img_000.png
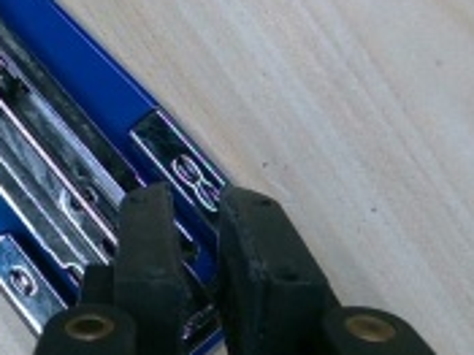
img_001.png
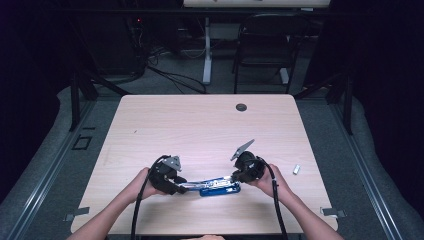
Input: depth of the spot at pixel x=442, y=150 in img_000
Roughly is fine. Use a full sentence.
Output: The camera sees the spot at pixel x=442, y=150 in img_000 at a depth of 15 cm.
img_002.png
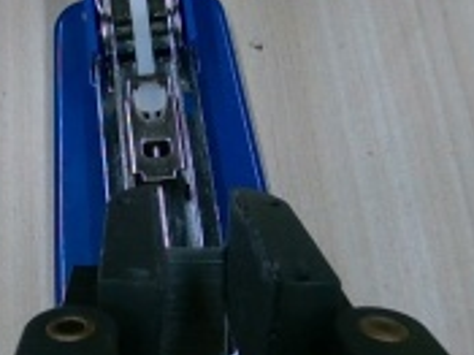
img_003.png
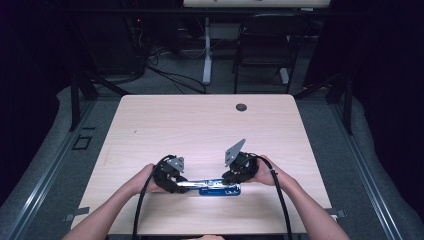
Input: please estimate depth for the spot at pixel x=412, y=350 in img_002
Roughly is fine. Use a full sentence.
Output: Relative to the camera, the spot at pixel x=412, y=350 in img_002 sits at a depth of 7 cm.
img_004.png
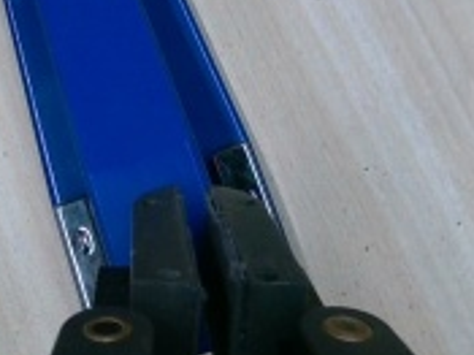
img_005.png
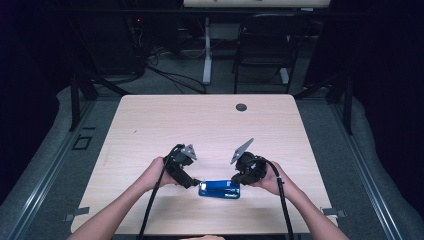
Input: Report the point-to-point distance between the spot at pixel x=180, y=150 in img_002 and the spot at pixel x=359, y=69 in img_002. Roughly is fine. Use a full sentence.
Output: The direct distance between the spot at pixel x=180, y=150 in img_002 and the spot at pixel x=359, y=69 in img_002 works out to 7 cm.
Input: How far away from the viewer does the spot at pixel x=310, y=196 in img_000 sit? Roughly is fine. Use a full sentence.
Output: The range from the camera to the spot at pixel x=310, y=196 in img_000 is 15 cm.
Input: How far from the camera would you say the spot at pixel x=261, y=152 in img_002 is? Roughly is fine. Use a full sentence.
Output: The estimated depth of the spot at pixel x=261, y=152 in img_002 from the camera is 16 cm.
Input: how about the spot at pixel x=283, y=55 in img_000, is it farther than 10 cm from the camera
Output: Yes
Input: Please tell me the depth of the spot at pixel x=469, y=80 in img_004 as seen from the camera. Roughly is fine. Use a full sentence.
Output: Relative to the camera, the spot at pixel x=469, y=80 in img_004 sits at a depth of 18 cm.
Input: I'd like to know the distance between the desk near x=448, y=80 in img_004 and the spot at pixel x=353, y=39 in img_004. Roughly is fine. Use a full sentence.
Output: The vector from the desk near x=448, y=80 in img_004 to the spot at pixel x=353, y=39 in img_004 has a length of 3 cm.
